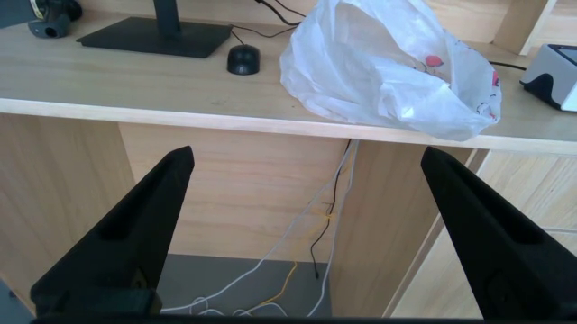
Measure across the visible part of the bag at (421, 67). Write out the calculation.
True size ≈ 28.9 cm
Endpoints: (289, 45), (498, 81)
Apparent size = √((498 − 289)² + (81 − 45)²) = 212 px
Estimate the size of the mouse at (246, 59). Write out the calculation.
True size ≈ 4.8 cm
Endpoints: (227, 59), (259, 59)
Apparent size = 259 − 227 = 32 px
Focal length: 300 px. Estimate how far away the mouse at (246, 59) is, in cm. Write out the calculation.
Distance = focal length × true size ÷ apparent size = 300 × 4.8 ÷ 32 = 45.0 cm
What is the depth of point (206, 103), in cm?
36.7
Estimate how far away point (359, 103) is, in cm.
32.9
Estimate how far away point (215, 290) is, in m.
1.166
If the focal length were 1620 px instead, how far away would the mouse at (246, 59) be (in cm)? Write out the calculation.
Distance = focal length × true size ÷ apparent size = 1620 × 4.8 ÷ 32 = 243.0 cm
